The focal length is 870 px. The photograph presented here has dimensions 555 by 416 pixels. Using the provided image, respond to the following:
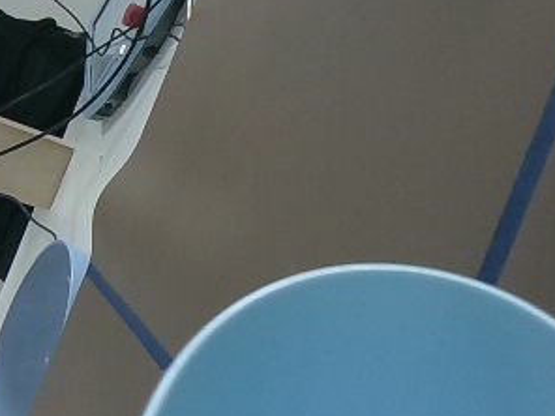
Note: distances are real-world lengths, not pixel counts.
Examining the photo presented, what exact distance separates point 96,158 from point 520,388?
969mm

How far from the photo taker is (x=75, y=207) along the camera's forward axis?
42.82 inches

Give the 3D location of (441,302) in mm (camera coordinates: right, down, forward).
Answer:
(29, 16, 152)

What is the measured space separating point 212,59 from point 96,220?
6.46 inches

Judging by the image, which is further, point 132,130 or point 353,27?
point 132,130

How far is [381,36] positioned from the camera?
1.273 ft

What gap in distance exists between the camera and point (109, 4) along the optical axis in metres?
1.182

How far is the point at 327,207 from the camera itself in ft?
1.251

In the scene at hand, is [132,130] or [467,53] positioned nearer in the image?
[467,53]

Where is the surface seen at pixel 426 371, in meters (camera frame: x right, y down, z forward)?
(0.027, 0.030, 0.160)

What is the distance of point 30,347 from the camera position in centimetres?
79.8

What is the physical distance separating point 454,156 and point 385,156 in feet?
0.143

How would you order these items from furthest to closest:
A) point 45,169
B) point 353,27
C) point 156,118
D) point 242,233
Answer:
point 45,169, point 156,118, point 242,233, point 353,27

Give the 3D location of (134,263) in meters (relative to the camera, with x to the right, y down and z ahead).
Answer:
(-0.091, 0.035, 0.563)

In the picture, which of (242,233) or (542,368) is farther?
(242,233)

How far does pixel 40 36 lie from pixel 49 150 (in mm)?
454

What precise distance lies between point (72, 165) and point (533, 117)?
0.950 meters

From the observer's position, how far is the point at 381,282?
15.3 centimetres

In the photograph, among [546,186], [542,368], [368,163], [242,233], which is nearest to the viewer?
[542,368]

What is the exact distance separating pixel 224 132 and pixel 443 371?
361 mm

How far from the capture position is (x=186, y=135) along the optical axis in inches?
21.86

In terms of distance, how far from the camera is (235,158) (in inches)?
18.97

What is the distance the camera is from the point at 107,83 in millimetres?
1021
